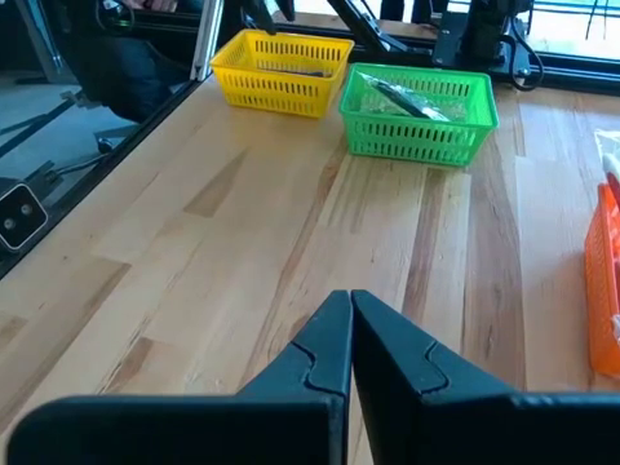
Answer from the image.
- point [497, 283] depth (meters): 0.330
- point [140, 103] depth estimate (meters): 1.232
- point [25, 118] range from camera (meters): 2.129
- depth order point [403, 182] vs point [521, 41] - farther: point [521, 41]
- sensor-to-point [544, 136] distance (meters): 0.476
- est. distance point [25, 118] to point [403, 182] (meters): 2.366
